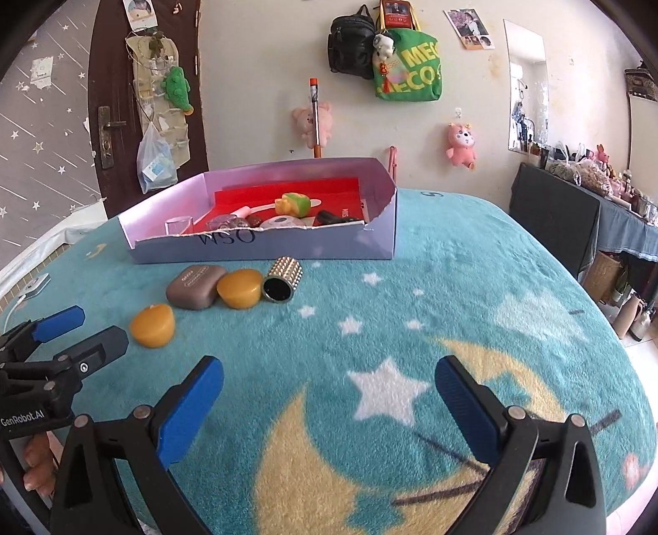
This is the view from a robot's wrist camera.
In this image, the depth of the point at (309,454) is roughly 9 cm.
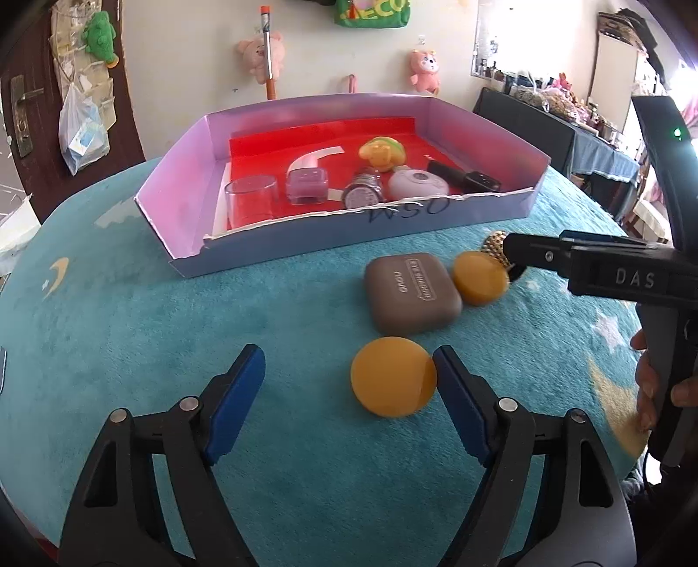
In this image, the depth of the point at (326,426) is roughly 10 cm.
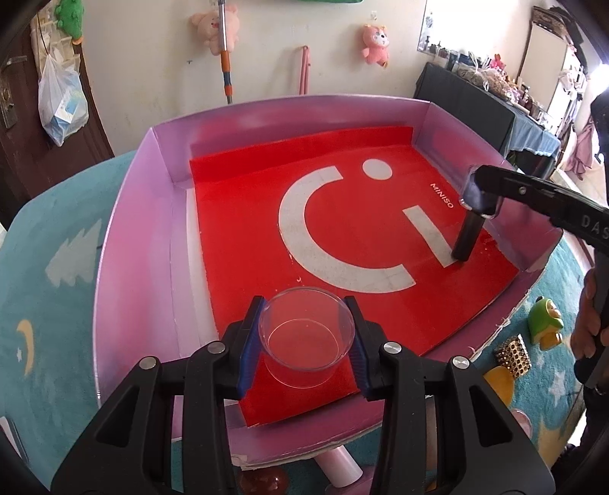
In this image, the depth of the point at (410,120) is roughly 24 cm.
